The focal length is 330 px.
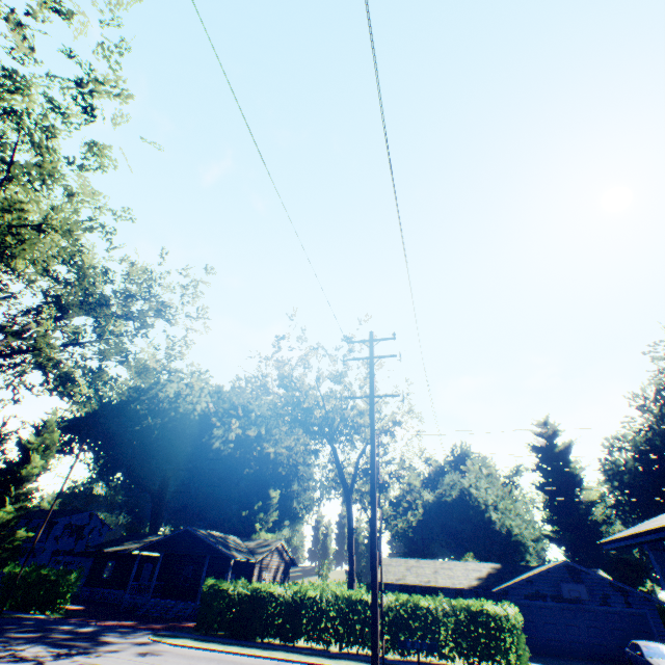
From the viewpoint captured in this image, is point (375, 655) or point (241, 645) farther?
point (241, 645)

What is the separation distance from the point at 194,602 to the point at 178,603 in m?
2.00

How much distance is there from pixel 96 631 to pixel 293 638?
1213 cm

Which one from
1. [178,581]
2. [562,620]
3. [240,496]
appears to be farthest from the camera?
[240,496]

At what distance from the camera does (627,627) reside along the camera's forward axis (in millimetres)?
23719

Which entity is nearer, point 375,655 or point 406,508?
point 375,655

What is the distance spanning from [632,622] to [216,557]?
116 feet

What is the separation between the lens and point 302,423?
40.1 m

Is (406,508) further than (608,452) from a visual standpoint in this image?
Yes

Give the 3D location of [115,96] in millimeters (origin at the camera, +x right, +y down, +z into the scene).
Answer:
(-7676, -8376, 11781)

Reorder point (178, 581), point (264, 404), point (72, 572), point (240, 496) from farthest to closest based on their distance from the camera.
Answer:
1. point (264, 404)
2. point (240, 496)
3. point (178, 581)
4. point (72, 572)

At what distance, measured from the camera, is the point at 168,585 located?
113 ft

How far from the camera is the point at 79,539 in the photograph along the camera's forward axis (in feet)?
177

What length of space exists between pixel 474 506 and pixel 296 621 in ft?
150

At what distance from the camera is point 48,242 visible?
11.8 meters

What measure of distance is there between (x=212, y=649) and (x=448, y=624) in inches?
515

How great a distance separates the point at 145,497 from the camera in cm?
6731

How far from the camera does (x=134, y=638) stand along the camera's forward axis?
19297 mm

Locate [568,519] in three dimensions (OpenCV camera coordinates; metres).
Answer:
(28.17, 22.23, 39.62)

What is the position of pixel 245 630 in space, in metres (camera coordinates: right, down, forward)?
(-5.46, 18.73, 20.92)

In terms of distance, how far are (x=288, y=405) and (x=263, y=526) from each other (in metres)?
29.7

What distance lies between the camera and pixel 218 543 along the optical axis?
31.1 meters

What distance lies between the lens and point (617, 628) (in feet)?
78.1
